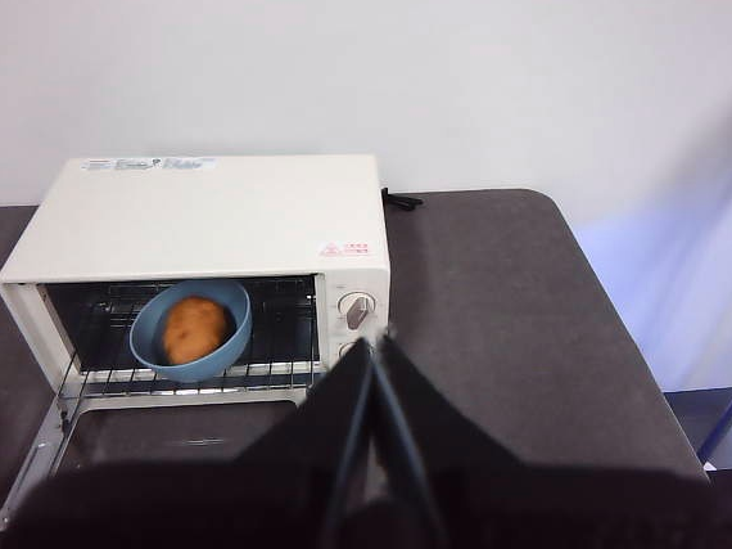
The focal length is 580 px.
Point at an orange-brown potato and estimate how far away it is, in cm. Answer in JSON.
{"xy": [197, 324], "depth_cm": 55.8}
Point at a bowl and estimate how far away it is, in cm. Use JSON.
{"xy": [226, 292], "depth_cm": 59.7}
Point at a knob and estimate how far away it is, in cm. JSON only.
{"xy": [355, 305], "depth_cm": 57.2}
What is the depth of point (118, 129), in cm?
86.6
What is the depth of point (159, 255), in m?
0.549
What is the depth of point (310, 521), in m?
0.060
